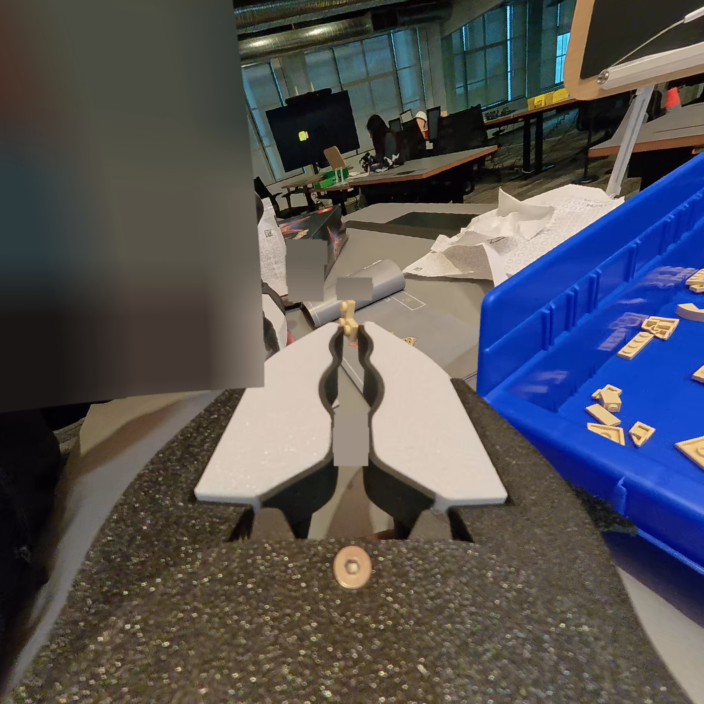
The actual distance between the point at <174, 480> and the point at <416, 173> is close to 273.8 centimeters.
The point at <133, 455> lies at roughly 29.1 centimeters from the camera.
The point at <174, 480> has a depth from the camera of 6.6 centimeters.
In the real scene, the point at <523, 176> and the point at <491, 371> are separated by 528.5 centimeters, point to point.
In camera coordinates, the point at <603, 344> has a depth of 21.2 centimeters.
Measured from the camera, the point at <643, 416> sits behind the point at <491, 371> by 2.6 centimeters.
Of the pair the point at <416, 173> and the point at <523, 176>, the one farther out is the point at <523, 176>.
